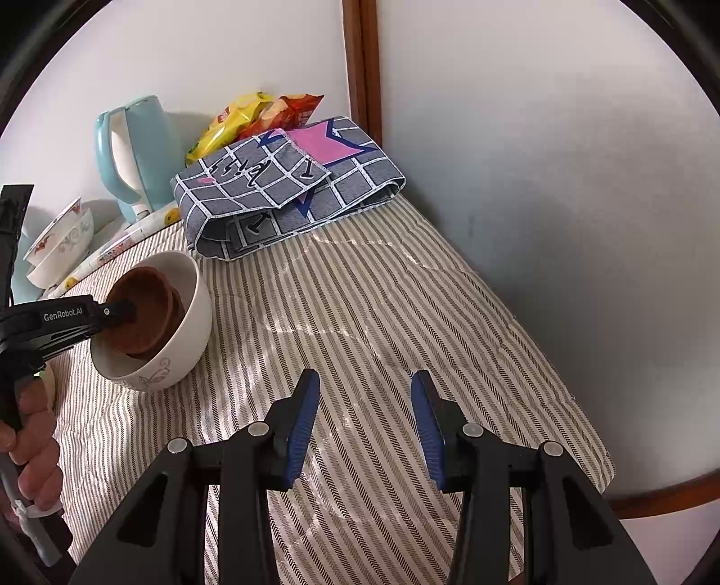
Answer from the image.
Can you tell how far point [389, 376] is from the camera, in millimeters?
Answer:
188 mm
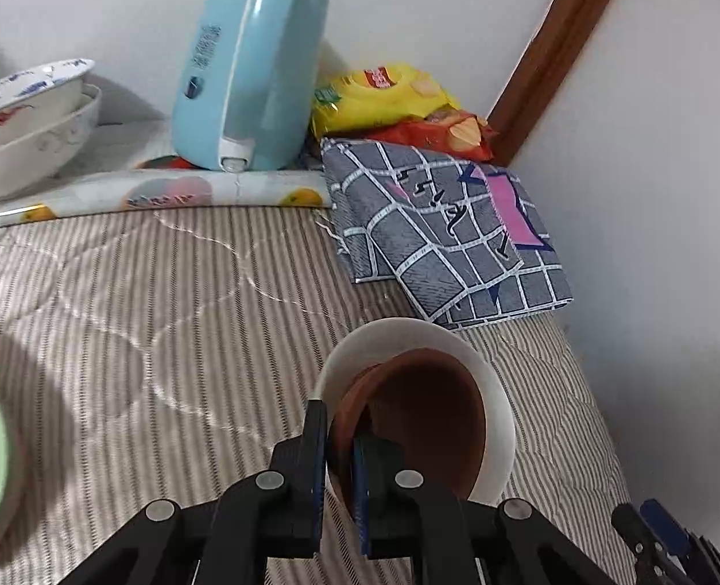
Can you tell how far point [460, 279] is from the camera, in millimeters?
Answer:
245 mm
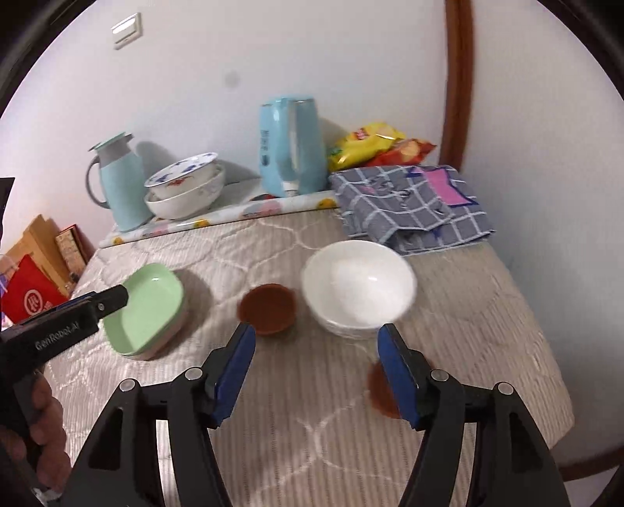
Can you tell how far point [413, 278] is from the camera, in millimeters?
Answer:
244 mm
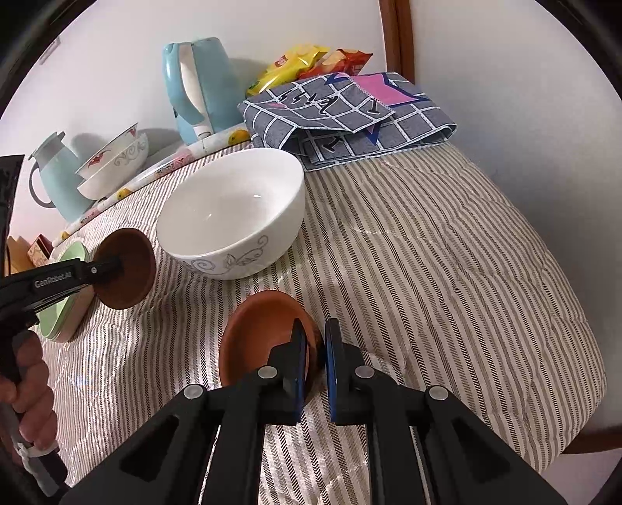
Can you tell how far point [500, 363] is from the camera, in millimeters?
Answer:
116 mm
